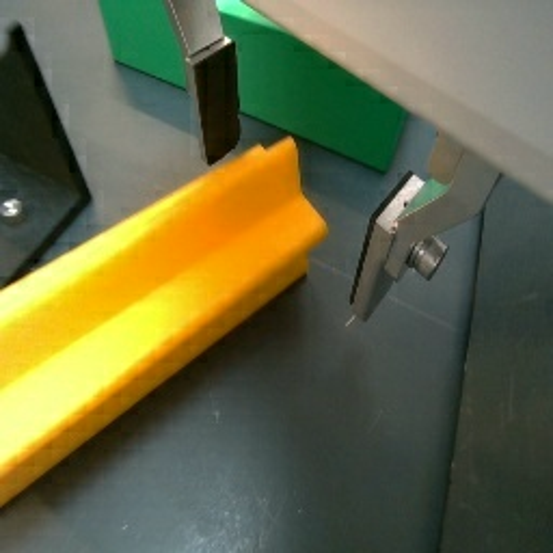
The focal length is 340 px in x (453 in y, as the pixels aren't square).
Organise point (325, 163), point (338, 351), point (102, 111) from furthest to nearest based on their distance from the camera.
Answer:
point (102, 111) → point (325, 163) → point (338, 351)

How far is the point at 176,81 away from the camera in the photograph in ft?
0.833

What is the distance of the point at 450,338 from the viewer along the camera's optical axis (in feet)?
0.517

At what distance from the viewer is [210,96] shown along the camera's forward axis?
157mm

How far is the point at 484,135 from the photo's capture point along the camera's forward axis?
0.060m

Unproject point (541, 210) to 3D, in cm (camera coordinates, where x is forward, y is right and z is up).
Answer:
(15.8, 12.8, 2.3)

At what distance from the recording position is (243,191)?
0.442ft

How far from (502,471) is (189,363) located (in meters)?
0.122

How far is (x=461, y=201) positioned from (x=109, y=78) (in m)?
0.268

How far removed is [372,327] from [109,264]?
115mm

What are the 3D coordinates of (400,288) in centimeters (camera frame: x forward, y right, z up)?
(17.1, 6.6, -0.5)

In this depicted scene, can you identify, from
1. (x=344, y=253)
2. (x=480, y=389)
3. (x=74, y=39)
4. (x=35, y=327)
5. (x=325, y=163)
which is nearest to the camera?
(x=35, y=327)

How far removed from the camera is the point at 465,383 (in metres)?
0.138

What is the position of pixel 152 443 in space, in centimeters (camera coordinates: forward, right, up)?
(13.5, -4.8, -5.1)

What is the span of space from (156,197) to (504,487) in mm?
192

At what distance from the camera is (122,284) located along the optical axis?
0.120 metres

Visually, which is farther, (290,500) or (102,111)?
(102,111)

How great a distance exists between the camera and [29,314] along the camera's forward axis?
0.350 ft

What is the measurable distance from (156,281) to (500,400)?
0.434 feet

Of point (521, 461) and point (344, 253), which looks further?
point (344, 253)

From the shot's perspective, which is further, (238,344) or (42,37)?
(42,37)

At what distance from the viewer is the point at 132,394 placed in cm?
13.0

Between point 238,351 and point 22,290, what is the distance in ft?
0.274
